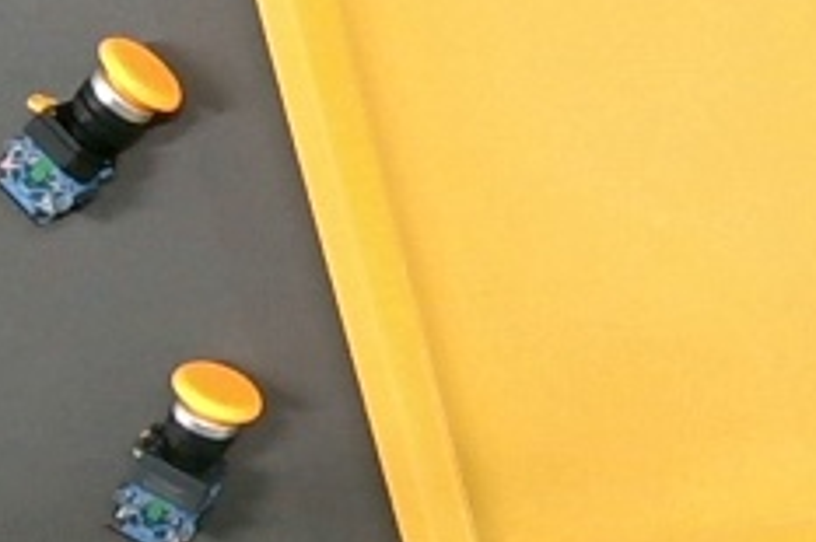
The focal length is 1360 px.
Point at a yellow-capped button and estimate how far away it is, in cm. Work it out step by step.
Position in the image: (218, 393)
Endpoints: (175, 371), (260, 413)
Size in pixels = √((260 − 175)² + (413 − 371)²) = 95 px
True size ≈ 4.0 cm
Distance from the camera = focal length × true size ÷ size in pixels = 1360 × 4.0 ÷ 95 = 57.3 cm
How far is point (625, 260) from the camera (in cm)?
56.7
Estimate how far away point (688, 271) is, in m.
0.567
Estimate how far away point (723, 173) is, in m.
0.559
